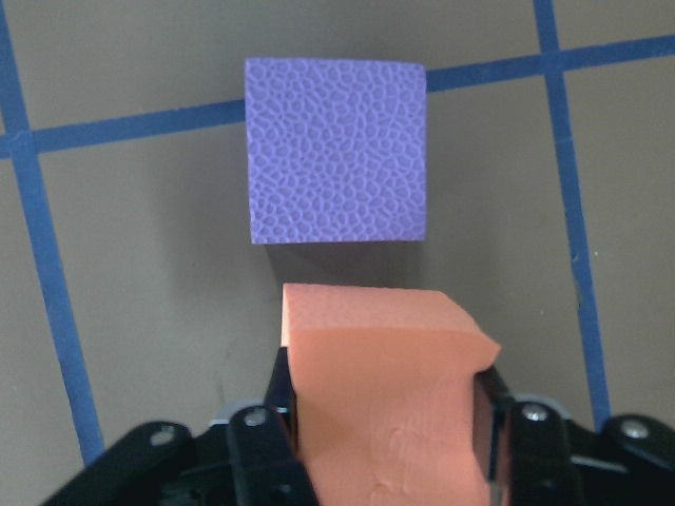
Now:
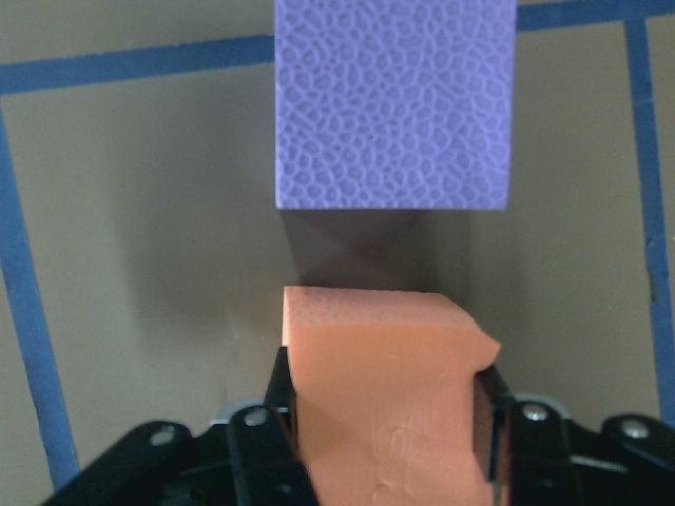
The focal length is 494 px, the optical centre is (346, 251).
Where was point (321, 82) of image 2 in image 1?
[280, 151]
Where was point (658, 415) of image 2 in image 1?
[587, 403]
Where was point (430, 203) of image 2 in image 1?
[366, 237]
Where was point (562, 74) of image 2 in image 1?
[494, 120]
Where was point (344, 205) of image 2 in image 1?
[301, 240]
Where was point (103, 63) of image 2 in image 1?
[120, 125]
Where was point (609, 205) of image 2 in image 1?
[537, 226]
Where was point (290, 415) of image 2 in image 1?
on the gripper
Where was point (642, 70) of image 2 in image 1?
[562, 114]
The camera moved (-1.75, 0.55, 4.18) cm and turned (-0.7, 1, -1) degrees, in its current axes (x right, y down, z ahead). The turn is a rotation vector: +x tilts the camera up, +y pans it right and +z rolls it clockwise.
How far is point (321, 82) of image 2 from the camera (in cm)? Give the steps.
In image 1: (280, 151)
Lens distortion: small
With the camera's turn undone = (280, 151) rotated by (0.7, -1, 1) degrees = (273, 143)
Disparity in y = 143 - 82 = 61 px
Pixels from centre = 143 - 251 = -108 px
Depth = (focal length * move down - pixels from centre * move ahead) / disparity = (494 * 0.55 - (-108) * 4.18) / 61 = (271.7 - (-451.44)) / 61 = 723.14 / 61 = 11.9 cm
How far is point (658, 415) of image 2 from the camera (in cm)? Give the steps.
In image 1: (587, 403)
Lens distortion: small
With the camera's turn undone = (587, 403) rotated by (0.7, -1, 1) degrees = (573, 399)
Disparity in x = 573 - 658 = -85 px
Pixels from centre = 573 - 346 = 227 px
Depth = (focal length * move right - pixels from centre * move ahead) / disparity = (494 * (-1.75) - 227 * 4.18) / (-85) = (-864.5 - 948.86) / (-85) = -1813.36 / (-85) = 21.3 cm
